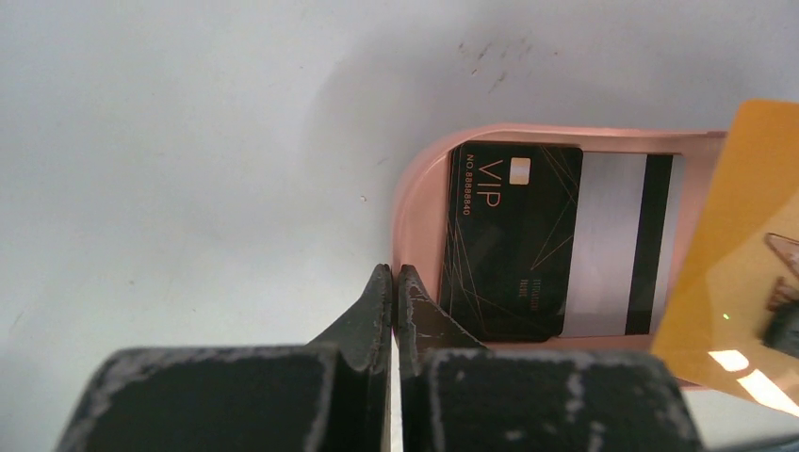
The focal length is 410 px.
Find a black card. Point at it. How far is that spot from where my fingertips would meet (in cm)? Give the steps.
Where the fingertips would meet: at (397, 276), depth: about 14.9 cm
Black card: at (514, 181), depth: about 17.2 cm
Forward = object depth - fingertip depth = 17.2 - 14.9 = 2.3 cm
Right of the fingertips: about 5.0 cm
Down from the fingertips: about -3.7 cm
Total distance = sqrt(forward^2 + right^2 + down^2) = sqrt(2.3^2 + 5.0^2 + (-3.7)^2) = 6.6 cm
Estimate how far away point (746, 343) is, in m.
0.122
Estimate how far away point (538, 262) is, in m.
0.179
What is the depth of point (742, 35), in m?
0.197
